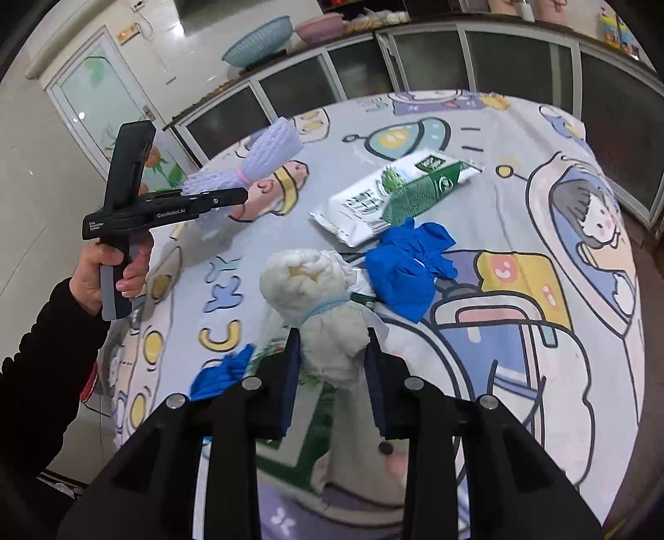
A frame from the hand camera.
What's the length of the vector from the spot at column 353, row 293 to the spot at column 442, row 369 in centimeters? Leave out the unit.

8.6

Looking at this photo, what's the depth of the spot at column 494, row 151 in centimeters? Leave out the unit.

24.8

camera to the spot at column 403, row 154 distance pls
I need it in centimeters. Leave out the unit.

30.1

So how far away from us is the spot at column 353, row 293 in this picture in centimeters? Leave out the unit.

19.1

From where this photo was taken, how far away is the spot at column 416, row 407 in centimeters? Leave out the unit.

6.9

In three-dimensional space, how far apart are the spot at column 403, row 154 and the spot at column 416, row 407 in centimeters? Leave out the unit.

31.0

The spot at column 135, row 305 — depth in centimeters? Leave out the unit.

32.4

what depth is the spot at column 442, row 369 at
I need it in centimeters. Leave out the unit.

14.7

